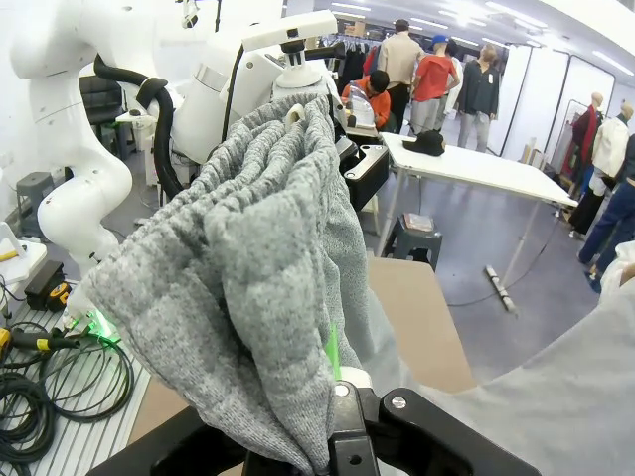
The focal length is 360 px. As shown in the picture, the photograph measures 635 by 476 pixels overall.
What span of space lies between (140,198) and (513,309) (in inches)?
120.96

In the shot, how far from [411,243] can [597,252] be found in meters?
2.16

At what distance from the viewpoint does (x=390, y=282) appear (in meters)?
0.85

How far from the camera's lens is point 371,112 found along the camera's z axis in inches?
88.30

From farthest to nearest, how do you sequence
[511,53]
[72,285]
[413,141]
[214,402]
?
[511,53]
[413,141]
[72,285]
[214,402]

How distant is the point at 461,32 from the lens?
5371 millimetres

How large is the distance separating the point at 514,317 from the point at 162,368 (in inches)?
97.41

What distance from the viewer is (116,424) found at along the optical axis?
569 millimetres

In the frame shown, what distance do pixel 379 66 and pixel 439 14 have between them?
10.171 ft

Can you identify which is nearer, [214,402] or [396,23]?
[214,402]

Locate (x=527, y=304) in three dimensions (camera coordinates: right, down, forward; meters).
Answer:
(1.485, 0.463, 2.221)

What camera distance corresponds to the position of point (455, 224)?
124.13 inches

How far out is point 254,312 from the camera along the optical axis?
0.219 feet

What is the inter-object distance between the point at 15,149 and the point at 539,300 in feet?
14.09

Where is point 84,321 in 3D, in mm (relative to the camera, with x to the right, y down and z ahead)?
(-546, 192, 706)

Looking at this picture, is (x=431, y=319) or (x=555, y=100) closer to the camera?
(x=431, y=319)

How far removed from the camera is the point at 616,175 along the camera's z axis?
2700 mm

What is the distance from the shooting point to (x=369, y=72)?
3620 millimetres

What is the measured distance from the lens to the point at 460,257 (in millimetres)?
2641

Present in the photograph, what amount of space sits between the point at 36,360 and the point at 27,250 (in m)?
0.42

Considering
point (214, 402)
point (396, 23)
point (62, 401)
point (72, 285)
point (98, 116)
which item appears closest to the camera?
point (214, 402)

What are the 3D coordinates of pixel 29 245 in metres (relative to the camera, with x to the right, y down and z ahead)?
(-0.902, 0.018, 0.869)
